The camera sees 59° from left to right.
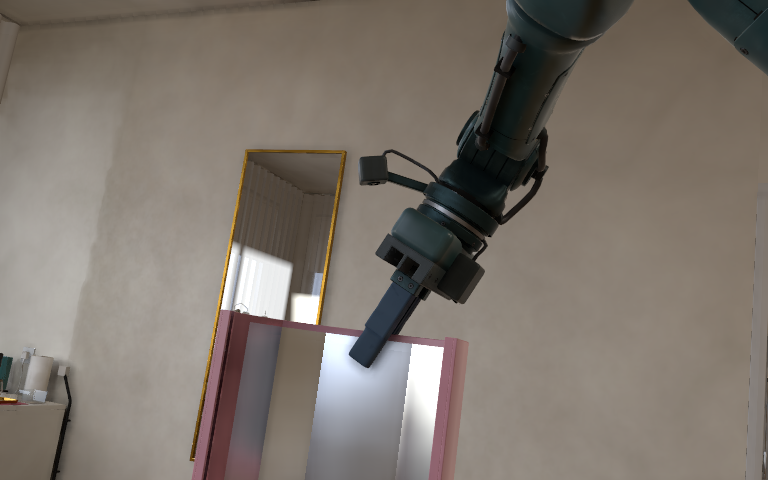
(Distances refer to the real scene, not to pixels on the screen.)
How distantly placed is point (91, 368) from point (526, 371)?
2.206 meters

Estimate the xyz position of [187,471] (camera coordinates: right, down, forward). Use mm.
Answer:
(-906, 1068, 3111)

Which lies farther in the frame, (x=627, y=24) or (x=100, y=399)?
(x=100, y=399)

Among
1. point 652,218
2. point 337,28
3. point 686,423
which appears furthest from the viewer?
point 337,28

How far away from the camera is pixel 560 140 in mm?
2796

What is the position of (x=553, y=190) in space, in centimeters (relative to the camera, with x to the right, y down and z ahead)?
(69.4, -20.3, 276.3)

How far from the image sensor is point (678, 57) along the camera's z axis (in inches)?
105.96

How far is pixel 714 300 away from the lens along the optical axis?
2458 millimetres

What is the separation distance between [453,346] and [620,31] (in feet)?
8.799

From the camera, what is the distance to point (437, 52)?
3.097 meters

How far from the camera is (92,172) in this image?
12.246 feet

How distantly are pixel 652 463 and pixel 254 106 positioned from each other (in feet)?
7.903

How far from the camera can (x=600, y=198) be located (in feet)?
8.813

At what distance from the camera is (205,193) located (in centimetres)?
341.4

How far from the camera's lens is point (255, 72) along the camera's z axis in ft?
11.357

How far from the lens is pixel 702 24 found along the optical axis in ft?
8.807

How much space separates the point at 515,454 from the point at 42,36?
3657 mm

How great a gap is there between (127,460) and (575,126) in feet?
8.460

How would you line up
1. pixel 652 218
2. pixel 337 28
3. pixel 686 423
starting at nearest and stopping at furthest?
pixel 686 423, pixel 652 218, pixel 337 28

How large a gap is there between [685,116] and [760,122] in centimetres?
26.0

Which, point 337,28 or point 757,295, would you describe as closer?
point 757,295

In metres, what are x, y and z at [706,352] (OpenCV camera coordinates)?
(1.163, 0.406, 2.432)
